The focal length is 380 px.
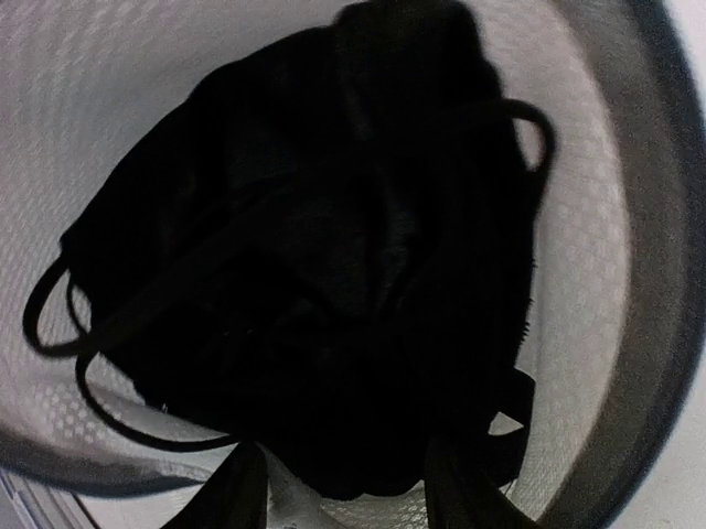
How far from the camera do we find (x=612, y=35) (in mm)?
162

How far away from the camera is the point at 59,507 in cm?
18.5

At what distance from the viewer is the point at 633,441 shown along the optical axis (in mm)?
128

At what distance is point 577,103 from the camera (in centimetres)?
16.2

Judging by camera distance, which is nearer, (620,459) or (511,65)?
(620,459)

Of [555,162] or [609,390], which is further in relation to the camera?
[555,162]

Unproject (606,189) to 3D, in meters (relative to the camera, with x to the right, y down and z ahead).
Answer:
(0.127, -0.037, 0.152)

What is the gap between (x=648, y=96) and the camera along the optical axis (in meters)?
0.152

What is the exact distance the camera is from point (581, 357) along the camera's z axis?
0.469 ft

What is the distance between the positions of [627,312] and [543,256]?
0.164 feet

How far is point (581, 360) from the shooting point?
0.143m

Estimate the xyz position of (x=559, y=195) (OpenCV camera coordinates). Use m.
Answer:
(0.101, -0.033, 0.158)

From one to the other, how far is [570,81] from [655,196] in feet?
0.251

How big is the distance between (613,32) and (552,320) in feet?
0.605

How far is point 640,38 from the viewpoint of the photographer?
0.515 ft

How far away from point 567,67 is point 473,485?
20.8 centimetres

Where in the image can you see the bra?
(320, 243)

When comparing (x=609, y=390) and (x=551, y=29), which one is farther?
(x=551, y=29)
